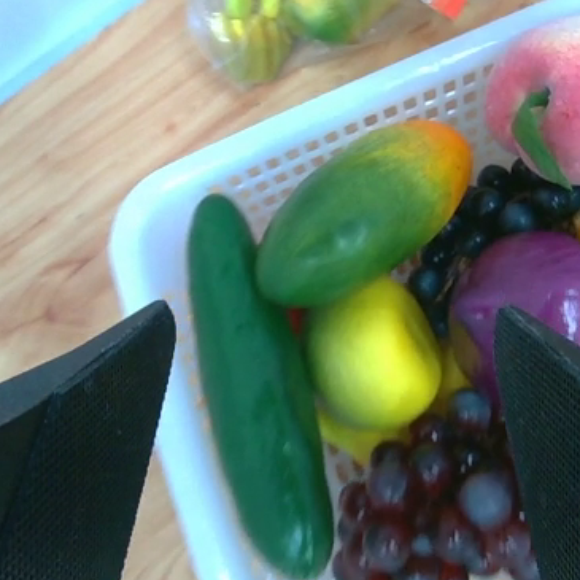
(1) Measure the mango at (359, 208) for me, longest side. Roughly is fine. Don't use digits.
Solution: Twelve centimetres
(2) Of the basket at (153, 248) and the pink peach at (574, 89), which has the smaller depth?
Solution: The pink peach
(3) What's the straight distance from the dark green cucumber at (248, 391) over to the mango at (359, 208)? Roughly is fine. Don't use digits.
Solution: Nine centimetres
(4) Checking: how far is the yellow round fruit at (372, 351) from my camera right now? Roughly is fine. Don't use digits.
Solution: Twenty-seven centimetres
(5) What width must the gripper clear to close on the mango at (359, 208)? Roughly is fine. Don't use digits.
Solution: Five centimetres
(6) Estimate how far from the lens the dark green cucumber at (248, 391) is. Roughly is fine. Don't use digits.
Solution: Twenty-five centimetres
